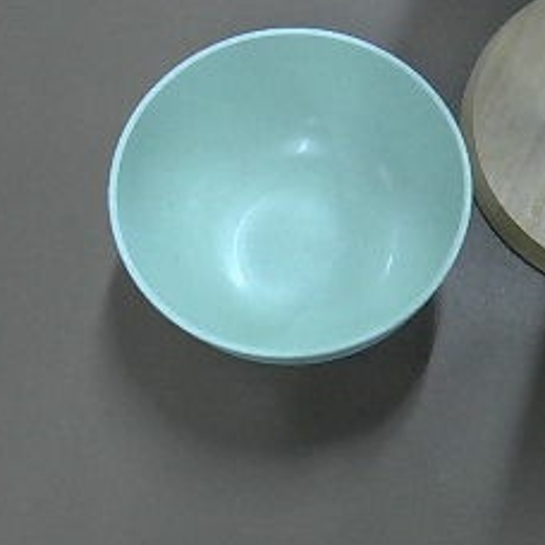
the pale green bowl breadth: 131 millimeters
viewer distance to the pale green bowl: 454 millimeters
